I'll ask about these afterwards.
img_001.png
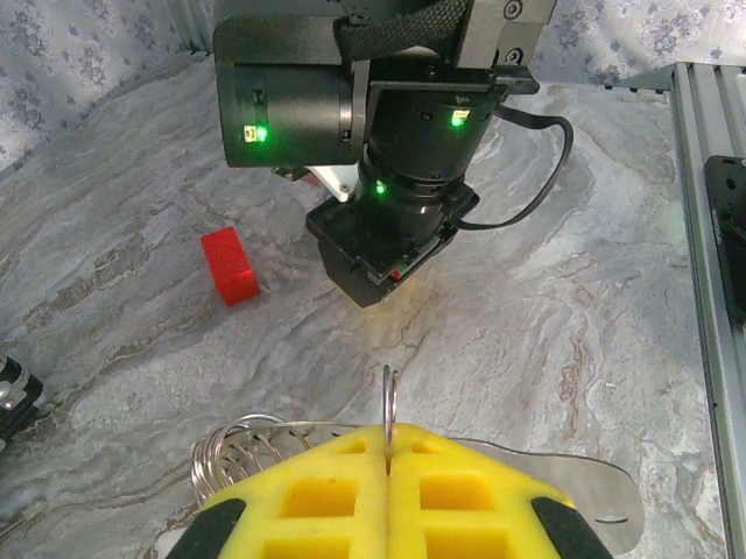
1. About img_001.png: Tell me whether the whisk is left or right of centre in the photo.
right
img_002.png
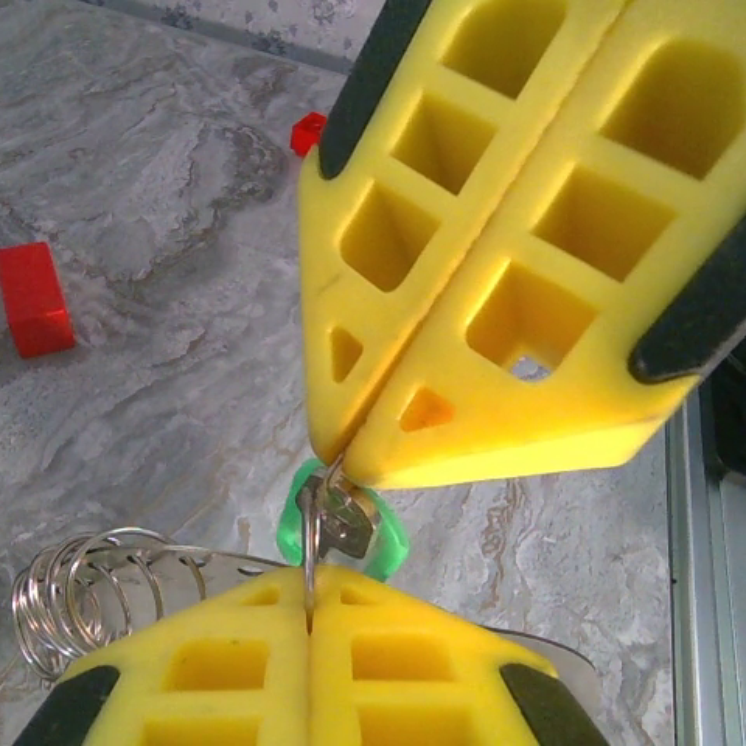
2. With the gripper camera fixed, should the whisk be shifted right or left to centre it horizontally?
right
